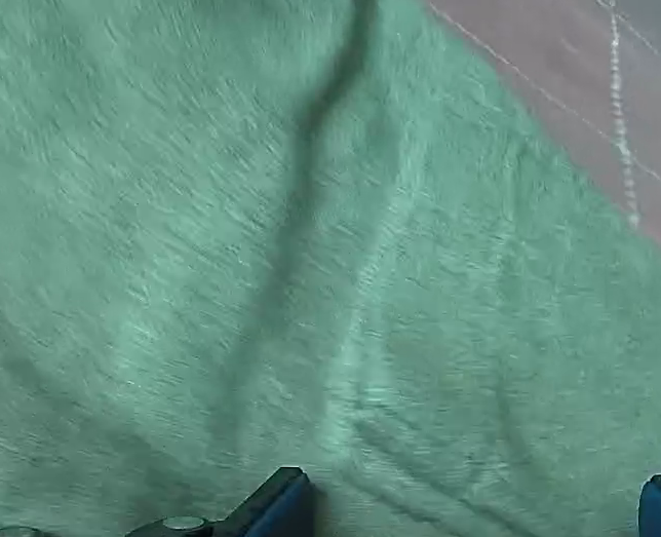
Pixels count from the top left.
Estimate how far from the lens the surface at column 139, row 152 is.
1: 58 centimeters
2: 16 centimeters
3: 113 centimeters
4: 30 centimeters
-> 2
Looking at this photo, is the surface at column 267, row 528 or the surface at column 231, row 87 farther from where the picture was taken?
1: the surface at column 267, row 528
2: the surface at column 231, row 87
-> 2
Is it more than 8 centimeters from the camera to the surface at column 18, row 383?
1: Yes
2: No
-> 1
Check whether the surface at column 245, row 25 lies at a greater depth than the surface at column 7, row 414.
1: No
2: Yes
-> 2
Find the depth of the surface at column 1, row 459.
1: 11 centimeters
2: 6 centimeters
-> 1
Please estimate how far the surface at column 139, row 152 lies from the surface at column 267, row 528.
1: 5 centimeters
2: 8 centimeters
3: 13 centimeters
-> 2
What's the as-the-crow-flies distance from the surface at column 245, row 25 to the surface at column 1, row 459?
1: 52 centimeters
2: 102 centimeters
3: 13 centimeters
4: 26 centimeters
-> 3
